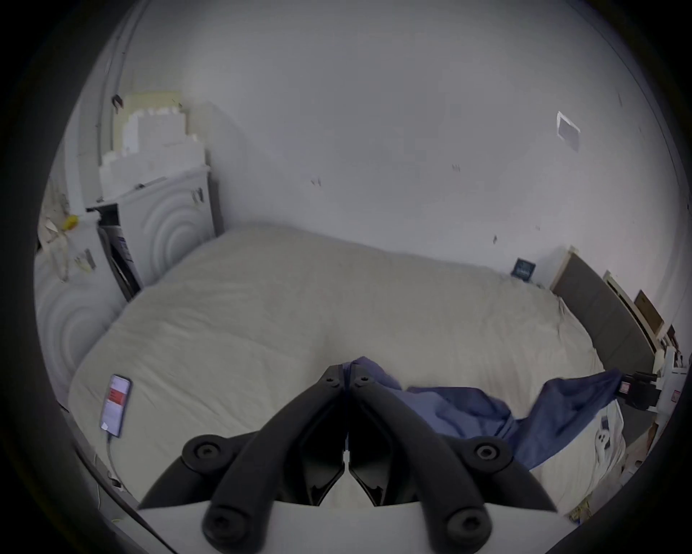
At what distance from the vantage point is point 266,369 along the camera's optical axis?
40.9 centimetres

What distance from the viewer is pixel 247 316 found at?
1.704 ft

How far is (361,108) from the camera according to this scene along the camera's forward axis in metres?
0.697

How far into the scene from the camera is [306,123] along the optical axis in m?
0.766

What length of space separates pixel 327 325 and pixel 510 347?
2.046 feet

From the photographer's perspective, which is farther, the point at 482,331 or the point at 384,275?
the point at 384,275

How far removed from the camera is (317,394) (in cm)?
7.9

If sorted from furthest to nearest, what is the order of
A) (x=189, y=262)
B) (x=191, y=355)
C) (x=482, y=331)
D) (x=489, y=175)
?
(x=489, y=175) > (x=189, y=262) > (x=482, y=331) > (x=191, y=355)

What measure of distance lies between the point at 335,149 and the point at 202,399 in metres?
1.026

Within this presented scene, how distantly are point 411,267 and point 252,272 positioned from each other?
65.5 cm

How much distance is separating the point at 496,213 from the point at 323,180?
90.2cm

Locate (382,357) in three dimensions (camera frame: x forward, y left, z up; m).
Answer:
(0.483, -0.090, -0.201)

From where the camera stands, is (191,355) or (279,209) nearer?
(191,355)

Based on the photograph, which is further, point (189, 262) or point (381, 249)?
point (381, 249)

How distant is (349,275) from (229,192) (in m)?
0.898

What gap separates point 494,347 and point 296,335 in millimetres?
612

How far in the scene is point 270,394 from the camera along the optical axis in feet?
1.199

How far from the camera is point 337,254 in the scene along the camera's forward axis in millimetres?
884

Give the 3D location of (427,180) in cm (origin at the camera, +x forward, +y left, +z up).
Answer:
(83.2, -37.6, 45.3)

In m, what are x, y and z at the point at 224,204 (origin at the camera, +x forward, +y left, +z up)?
(1.061, 0.751, 0.449)

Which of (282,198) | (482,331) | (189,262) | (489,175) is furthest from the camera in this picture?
(282,198)

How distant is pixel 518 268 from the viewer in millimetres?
958

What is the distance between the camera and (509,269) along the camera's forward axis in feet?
3.224
